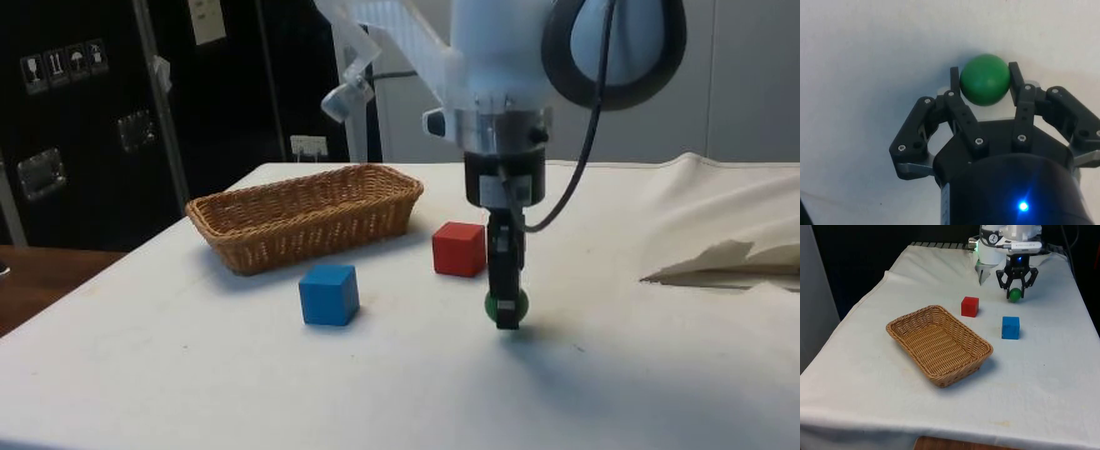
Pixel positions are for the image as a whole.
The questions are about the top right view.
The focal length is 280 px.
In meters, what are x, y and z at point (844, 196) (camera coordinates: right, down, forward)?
(-0.157, 0.116, 0.425)

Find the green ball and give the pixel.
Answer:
[984, 79]

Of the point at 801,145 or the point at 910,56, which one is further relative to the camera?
the point at 801,145

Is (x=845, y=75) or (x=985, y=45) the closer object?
(x=985, y=45)

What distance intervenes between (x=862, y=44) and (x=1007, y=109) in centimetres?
16.1

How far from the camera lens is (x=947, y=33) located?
0.834 feet

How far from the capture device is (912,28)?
9.94 inches

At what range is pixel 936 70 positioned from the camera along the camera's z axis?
279mm

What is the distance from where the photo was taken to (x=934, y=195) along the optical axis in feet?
1.374

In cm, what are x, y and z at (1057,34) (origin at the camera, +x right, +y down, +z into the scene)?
(9.4, -7.3, 25.3)

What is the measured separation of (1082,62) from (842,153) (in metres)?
0.294

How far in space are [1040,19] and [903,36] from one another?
0.392ft

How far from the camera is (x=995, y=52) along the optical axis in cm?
26.5

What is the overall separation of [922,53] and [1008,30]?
0.081 meters

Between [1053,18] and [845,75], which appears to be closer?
[1053,18]

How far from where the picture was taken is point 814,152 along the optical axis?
14.31 inches

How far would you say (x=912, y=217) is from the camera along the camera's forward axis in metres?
0.460

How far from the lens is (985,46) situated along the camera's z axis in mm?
262
